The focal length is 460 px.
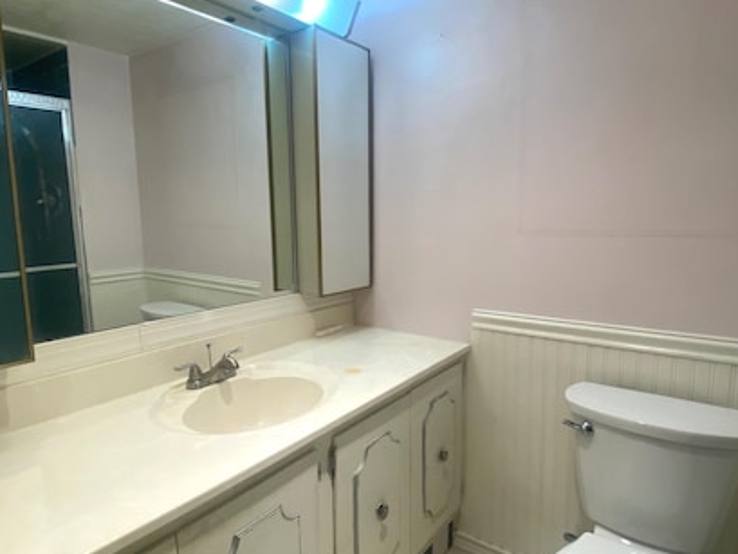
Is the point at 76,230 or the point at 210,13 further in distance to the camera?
the point at 210,13

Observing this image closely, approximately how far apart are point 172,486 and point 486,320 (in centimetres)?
117

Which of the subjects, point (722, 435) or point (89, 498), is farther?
point (722, 435)

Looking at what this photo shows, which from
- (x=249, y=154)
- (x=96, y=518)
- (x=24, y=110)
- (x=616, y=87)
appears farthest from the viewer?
(x=249, y=154)

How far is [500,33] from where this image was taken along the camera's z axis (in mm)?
1536

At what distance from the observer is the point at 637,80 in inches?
52.6

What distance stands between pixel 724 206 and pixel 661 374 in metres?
0.51

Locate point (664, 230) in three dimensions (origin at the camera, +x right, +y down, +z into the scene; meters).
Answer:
(0.85, -0.13, 1.34)

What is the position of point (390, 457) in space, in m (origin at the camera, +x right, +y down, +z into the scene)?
(0.06, 0.54, 1.38)

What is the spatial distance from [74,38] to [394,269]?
126 cm

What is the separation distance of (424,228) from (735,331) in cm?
100

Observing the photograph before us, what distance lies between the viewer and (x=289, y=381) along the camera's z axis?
1.45 metres

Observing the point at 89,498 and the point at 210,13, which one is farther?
the point at 210,13

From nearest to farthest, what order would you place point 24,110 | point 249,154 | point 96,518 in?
point 96,518
point 24,110
point 249,154

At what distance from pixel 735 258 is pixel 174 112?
1.69 m

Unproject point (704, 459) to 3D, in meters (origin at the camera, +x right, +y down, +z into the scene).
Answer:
(0.84, 0.46, 1.16)

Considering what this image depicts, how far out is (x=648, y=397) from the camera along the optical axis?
4.37 feet

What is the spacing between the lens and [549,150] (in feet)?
4.88

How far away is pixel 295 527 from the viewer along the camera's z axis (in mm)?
1058

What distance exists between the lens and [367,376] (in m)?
1.41

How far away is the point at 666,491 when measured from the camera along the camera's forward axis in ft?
3.94

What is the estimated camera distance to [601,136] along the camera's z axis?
4.59 feet

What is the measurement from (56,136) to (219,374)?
77 cm
